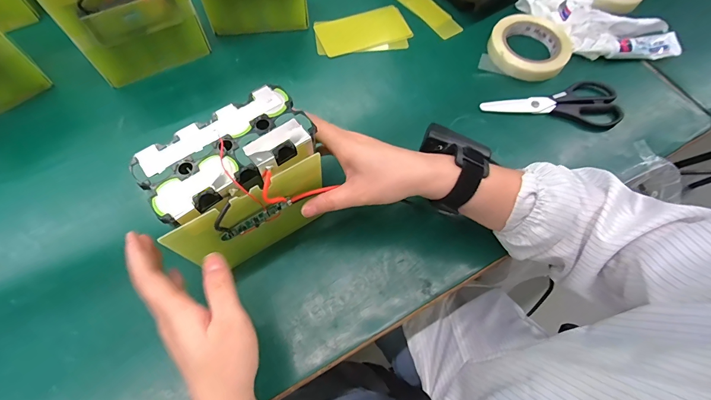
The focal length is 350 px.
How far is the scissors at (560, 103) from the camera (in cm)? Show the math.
Opposite edges: (481, 103), (615, 125)
Physical span across the view: about 18.8 cm
Span in the image = sqrt((615 - 481)^2 + (125 - 103)^2) = 136 px
Distance = focal length * physical span / span in the image = 350 * 18.8 / 136 = 48.4 cm
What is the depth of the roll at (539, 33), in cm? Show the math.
Opposite edges: (487, 47), (572, 47)
Physical span across the view: about 12.8 cm
Span in the image = 572 - 487 = 85 px
Distance = focal length * physical span / span in the image = 350 * 12.8 / 85 = 52.7 cm
